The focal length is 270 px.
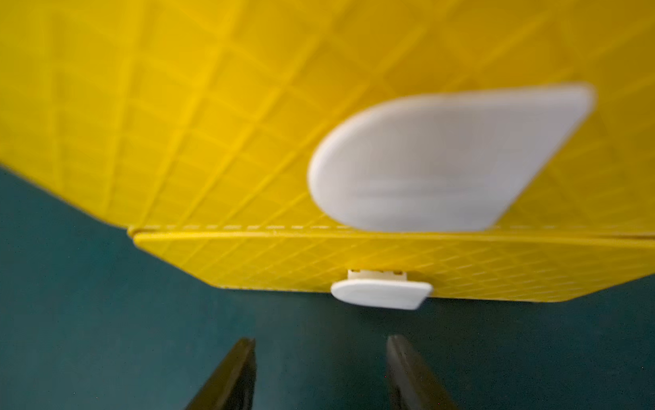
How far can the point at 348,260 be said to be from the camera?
0.319 ft

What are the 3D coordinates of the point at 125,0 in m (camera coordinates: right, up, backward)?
(-0.027, 0.025, -0.034)

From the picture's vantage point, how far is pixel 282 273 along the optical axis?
0.380 ft

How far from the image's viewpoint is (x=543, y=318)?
5.42 inches

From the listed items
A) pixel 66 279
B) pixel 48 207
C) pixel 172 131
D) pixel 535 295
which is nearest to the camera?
pixel 172 131

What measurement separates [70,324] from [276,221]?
6.92 inches

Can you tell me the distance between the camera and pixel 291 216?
70mm

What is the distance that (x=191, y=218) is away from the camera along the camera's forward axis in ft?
0.24

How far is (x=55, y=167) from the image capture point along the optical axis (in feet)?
0.19

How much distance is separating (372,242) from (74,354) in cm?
18.5

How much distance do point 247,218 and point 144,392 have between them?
5.15 inches

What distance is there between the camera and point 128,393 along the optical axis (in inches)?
5.32

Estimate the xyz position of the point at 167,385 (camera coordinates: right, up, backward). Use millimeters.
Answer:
(-84, -88, -136)

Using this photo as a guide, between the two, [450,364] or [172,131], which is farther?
[450,364]

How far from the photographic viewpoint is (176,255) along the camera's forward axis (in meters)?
0.10

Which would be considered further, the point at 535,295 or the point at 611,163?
the point at 535,295

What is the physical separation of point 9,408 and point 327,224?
0.21 meters
